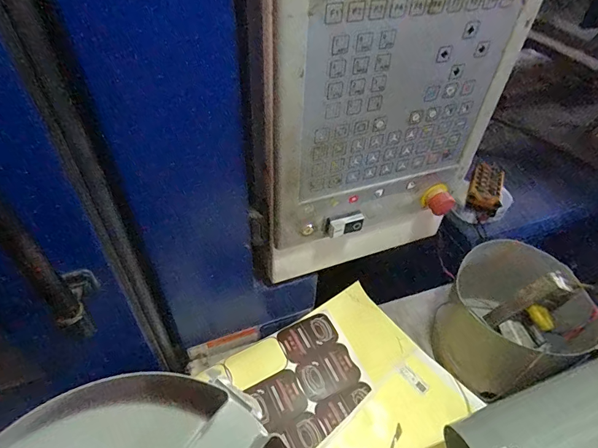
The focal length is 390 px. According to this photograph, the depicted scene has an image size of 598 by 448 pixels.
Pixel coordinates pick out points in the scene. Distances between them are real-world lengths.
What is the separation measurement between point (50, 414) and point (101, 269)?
25.5cm

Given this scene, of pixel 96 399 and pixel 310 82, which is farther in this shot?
pixel 310 82

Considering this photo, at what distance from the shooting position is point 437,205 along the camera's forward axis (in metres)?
0.63

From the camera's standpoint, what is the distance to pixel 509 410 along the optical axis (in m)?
0.50

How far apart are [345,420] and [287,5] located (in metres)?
0.62

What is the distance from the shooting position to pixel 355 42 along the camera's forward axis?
1.311 feet

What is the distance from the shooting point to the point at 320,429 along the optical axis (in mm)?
649

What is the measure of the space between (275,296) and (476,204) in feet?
1.87

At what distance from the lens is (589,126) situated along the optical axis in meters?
1.40

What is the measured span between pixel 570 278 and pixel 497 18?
1.554 feet

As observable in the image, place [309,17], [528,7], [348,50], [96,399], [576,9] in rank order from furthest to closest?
1. [576,9]
2. [528,7]
3. [348,50]
4. [309,17]
5. [96,399]

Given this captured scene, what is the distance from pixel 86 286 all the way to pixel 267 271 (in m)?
0.27

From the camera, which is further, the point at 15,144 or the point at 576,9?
the point at 576,9

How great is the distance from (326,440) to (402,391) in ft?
0.52

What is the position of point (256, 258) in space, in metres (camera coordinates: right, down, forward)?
(-0.067, 0.055, 0.616)

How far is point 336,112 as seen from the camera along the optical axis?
0.45 meters

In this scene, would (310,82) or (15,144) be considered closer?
(15,144)

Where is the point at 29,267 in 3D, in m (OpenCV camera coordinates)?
(-0.268, 0.044, 0.385)

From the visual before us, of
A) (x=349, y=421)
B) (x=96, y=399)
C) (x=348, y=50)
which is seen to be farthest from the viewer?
(x=349, y=421)

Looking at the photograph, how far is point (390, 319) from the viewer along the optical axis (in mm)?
801

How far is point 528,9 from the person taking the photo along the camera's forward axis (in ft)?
1.49

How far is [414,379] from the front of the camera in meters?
0.70

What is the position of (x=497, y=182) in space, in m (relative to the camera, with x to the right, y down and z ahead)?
(0.514, -0.107, 1.001)
